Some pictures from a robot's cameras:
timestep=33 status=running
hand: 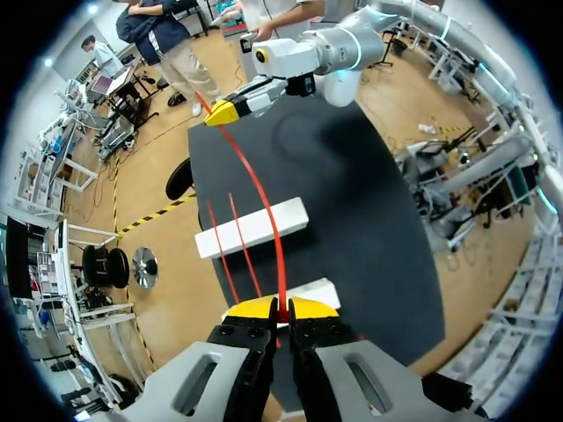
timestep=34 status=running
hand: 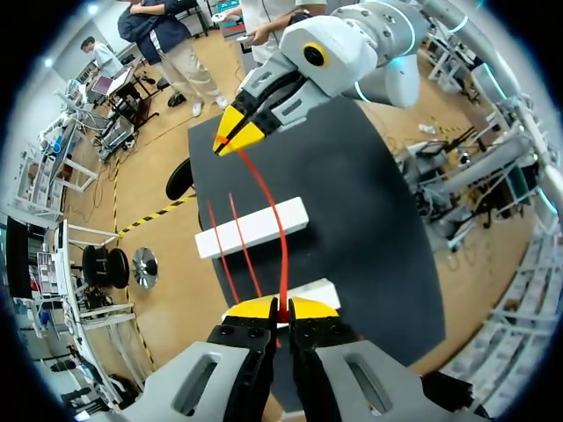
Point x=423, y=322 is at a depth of 0.44 metres.
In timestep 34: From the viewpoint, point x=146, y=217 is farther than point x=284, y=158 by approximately 0.81 metres.
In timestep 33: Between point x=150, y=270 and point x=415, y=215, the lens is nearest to point x=415, y=215.
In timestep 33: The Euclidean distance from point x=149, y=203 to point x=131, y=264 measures 0.63 metres.
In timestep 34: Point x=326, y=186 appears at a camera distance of 0.56 metres.
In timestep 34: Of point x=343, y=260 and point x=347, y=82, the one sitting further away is point x=343, y=260.
